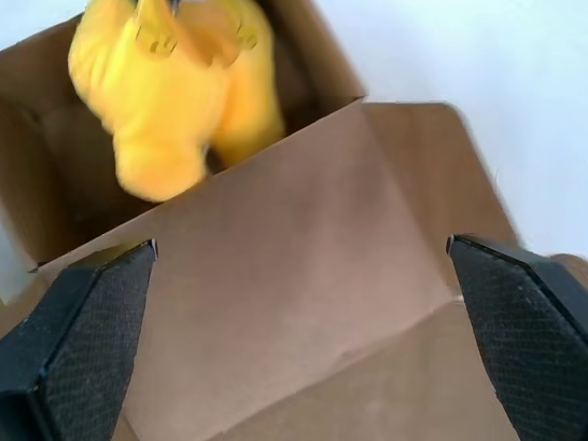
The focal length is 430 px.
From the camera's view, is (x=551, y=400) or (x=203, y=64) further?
(x=203, y=64)

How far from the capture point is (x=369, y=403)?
8.60 inches

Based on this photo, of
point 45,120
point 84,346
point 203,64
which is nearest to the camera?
point 84,346

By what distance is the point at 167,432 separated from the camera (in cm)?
21.3

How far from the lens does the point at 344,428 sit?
215 mm

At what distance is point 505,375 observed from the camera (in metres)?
0.08

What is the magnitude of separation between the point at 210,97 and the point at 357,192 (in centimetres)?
8.3

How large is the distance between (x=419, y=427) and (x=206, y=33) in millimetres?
212

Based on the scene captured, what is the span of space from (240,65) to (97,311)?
149 millimetres

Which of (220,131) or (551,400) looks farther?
(220,131)

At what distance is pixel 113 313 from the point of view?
7.6cm

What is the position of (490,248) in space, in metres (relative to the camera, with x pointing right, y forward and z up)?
(0.040, 0.087, -0.006)

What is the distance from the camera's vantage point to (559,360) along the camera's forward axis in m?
0.07

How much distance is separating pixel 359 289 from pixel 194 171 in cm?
10.4

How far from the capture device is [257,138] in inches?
8.00

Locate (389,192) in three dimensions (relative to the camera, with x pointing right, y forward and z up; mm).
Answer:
(48, 215, 14)

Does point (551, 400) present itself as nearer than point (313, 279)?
Yes

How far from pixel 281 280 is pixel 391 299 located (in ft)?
0.20

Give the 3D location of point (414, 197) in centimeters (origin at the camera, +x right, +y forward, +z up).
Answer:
(6.1, 21.6, 1.2)

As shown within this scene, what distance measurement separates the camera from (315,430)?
0.703 feet

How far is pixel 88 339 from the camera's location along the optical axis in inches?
2.61

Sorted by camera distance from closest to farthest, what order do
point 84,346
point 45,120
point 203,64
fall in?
point 84,346 → point 203,64 → point 45,120

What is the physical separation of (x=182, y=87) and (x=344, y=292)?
0.13m
